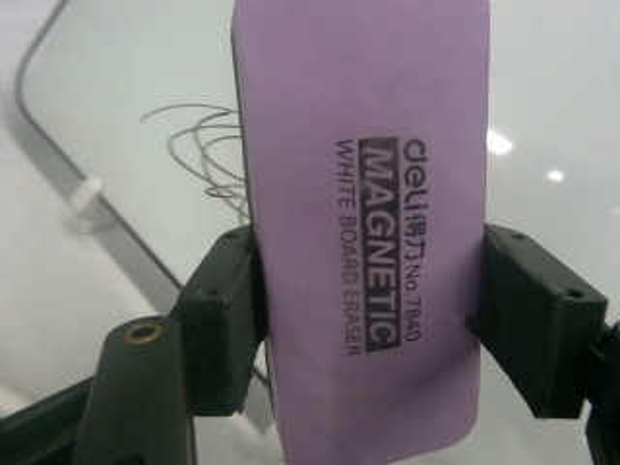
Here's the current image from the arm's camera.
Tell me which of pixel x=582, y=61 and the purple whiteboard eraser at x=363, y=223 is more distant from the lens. The farther one is pixel x=582, y=61.
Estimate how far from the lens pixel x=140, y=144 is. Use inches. I'd say 9.2 inches.
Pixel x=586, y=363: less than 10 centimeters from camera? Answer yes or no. Yes.
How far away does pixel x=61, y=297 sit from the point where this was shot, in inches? It's about 8.8 inches away.
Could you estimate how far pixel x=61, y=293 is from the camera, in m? The camera is 0.225 meters from pixel x=61, y=293.
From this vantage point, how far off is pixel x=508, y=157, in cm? 16.0 centimeters or so.
